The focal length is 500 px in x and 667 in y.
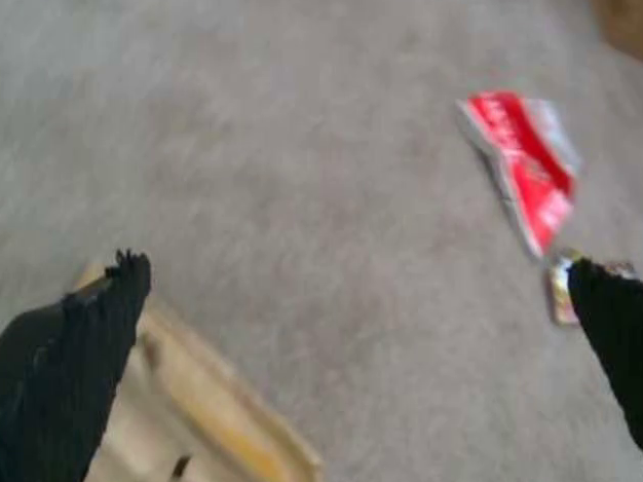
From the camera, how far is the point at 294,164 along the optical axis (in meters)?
0.438

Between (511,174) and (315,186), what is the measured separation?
27.5 centimetres

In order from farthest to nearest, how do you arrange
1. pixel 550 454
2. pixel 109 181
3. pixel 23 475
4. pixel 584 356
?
pixel 584 356
pixel 550 454
pixel 109 181
pixel 23 475

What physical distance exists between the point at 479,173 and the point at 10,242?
0.478 metres

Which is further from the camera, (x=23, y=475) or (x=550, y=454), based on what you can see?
(x=550, y=454)

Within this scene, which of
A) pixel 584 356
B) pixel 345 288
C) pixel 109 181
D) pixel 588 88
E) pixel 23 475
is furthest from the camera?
pixel 588 88

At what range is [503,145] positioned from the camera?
1.959ft

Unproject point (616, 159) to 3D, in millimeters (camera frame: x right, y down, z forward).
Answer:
(495, -101, 845)

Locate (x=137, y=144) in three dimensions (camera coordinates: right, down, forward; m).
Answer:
(-0.132, -0.051, 0.362)

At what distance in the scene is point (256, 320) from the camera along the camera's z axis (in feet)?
1.214

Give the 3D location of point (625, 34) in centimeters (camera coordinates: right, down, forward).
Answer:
(59.8, -30.4, 100.2)

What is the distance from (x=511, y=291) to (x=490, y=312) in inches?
1.87

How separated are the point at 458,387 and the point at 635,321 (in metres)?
0.383

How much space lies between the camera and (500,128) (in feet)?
1.974

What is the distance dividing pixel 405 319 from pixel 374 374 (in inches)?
2.30

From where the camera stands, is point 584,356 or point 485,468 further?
point 584,356

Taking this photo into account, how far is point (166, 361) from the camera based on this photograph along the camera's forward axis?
268 millimetres

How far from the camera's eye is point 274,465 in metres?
0.286

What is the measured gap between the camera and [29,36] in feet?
1.131

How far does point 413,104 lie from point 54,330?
0.517 m

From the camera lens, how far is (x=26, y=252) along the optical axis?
0.981ft

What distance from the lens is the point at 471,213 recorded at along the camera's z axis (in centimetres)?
56.2
